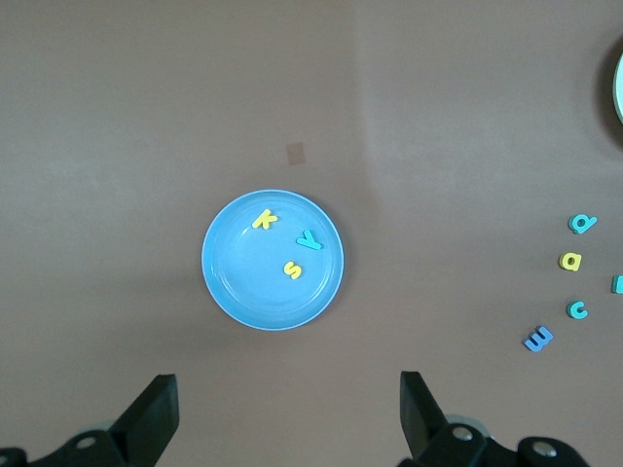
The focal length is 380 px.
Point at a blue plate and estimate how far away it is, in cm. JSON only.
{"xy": [273, 260], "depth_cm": 54.2}
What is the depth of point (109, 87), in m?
0.54
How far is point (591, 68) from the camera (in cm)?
51.4
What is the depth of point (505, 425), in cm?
55.8
